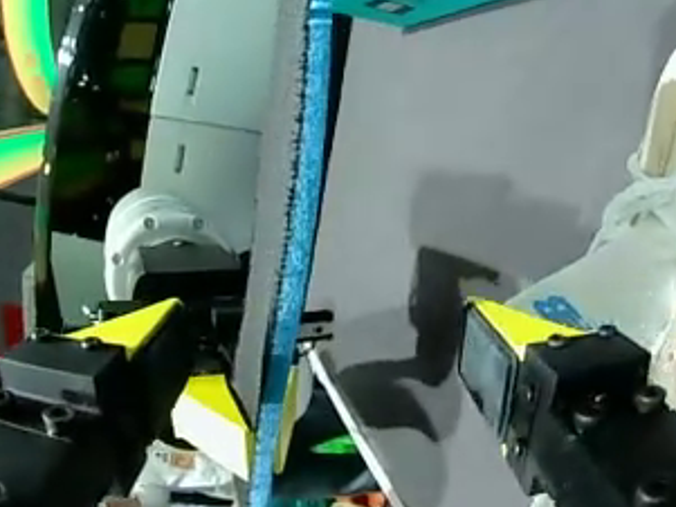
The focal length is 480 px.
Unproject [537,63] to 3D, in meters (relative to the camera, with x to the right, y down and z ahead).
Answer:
(0.185, -0.164, 0.381)

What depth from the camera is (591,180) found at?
326 mm

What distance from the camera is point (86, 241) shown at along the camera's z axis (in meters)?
2.521

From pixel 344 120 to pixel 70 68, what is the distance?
2.101m

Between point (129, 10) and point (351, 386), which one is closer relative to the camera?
point (351, 386)

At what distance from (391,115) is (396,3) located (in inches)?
7.67

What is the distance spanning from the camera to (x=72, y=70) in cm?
221.1

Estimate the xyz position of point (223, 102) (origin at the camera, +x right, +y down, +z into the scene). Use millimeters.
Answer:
(-629, -812, 2448)

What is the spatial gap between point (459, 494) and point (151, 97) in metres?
2.476

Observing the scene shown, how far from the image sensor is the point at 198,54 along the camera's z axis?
2.329 metres

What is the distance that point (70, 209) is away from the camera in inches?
97.38

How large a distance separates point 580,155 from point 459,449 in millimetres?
320

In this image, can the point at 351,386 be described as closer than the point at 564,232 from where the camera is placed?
No

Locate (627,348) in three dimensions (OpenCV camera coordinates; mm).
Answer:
(52, 21, 75)

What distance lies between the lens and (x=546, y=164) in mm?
375

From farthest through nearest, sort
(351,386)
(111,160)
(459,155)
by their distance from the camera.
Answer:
(111,160) → (351,386) → (459,155)

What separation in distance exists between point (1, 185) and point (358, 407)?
6433 mm

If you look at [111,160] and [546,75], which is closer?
[546,75]

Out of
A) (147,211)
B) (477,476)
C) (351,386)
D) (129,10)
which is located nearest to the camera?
(147,211)

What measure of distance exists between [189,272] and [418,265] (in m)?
0.386

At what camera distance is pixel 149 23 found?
2238 mm

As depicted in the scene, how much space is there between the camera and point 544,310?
0.549 ft

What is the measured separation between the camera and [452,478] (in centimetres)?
47.3
